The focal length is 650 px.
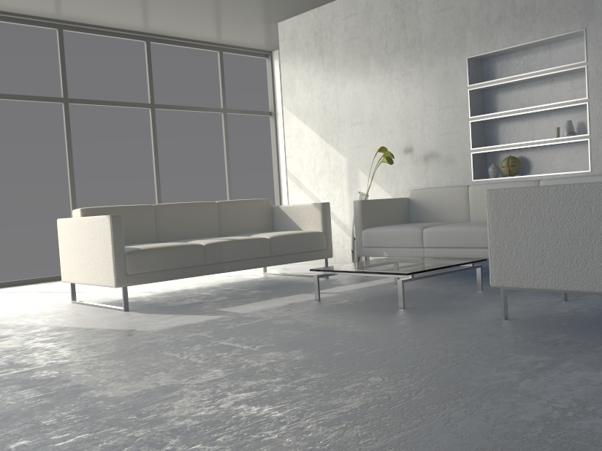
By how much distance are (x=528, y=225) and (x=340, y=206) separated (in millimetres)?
3611

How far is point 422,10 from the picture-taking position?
5.50 metres

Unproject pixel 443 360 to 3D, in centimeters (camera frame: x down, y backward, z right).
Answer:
(47, -228, 50)

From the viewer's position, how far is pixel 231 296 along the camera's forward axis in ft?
14.1

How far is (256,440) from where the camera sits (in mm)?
1588

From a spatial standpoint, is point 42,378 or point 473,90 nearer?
point 42,378

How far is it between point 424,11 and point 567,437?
461cm

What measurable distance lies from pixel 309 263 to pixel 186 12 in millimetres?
2705

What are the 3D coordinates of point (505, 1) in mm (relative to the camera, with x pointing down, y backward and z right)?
(-1687, -4957, 1538)

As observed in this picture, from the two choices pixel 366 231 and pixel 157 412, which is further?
pixel 366 231

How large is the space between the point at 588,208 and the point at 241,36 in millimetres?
5369

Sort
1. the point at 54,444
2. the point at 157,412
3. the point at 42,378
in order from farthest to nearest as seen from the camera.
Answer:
1. the point at 42,378
2. the point at 157,412
3. the point at 54,444

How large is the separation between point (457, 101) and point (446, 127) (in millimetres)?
228

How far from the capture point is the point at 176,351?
2.67 m

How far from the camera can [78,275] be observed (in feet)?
13.8

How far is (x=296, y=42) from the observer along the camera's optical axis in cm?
663

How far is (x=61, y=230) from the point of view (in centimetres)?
437

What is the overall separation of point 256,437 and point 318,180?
5.02 metres

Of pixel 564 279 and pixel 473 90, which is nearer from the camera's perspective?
pixel 564 279

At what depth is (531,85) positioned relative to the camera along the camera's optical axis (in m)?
5.08

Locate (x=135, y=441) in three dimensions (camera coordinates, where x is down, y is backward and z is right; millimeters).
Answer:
(550, -1627, -421)

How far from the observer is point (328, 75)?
20.8 ft

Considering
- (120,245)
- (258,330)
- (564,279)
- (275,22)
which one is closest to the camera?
(564,279)
